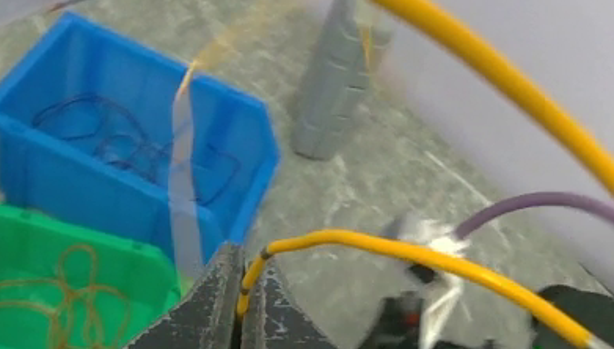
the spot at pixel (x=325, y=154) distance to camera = 30.1 in.
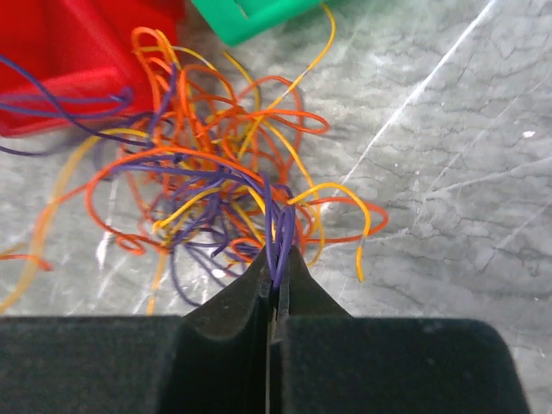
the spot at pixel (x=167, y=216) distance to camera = 8.9 in.
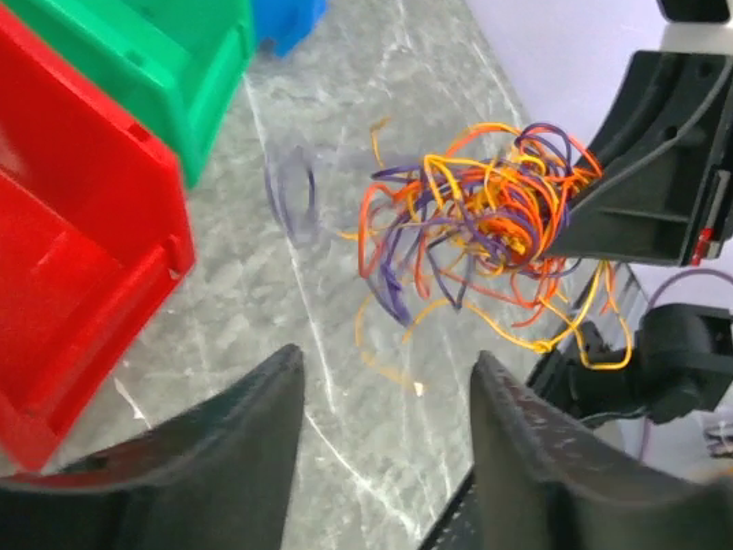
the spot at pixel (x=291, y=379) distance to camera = 5.0 in.
